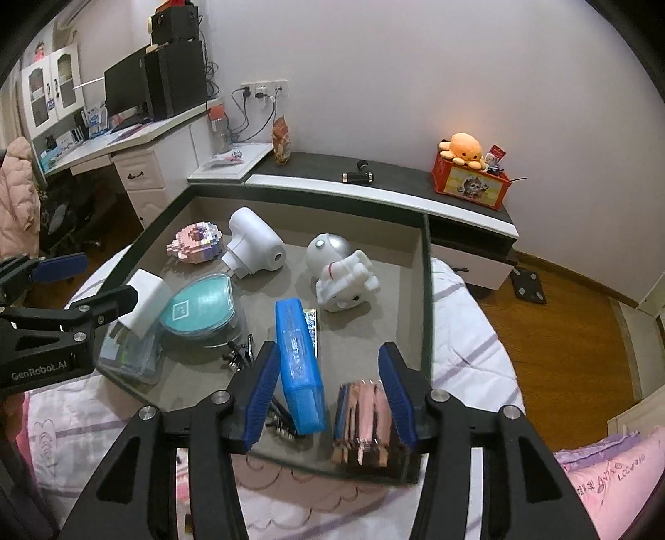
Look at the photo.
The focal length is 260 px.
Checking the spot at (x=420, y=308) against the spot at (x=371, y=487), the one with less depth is the spot at (x=371, y=487).
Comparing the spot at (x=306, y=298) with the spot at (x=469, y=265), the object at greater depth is the spot at (x=469, y=265).
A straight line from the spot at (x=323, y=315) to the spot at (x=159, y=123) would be 1128 mm long.
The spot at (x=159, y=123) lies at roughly 746 mm from the camera.
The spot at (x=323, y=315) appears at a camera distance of 224 mm.
